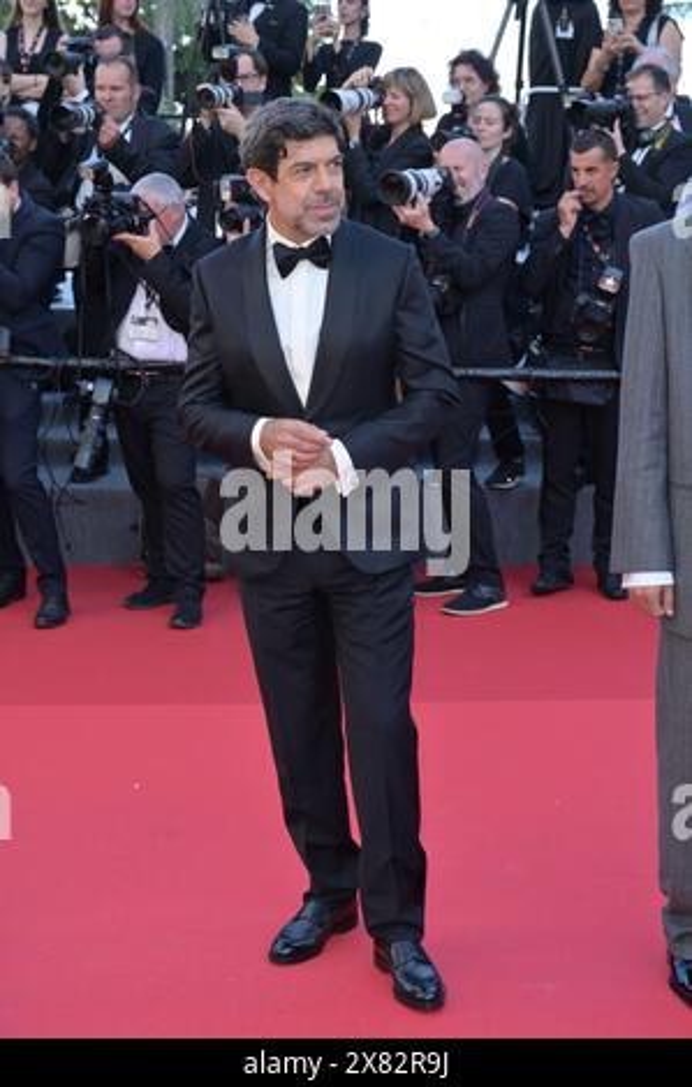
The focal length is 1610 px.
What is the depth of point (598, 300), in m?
6.141
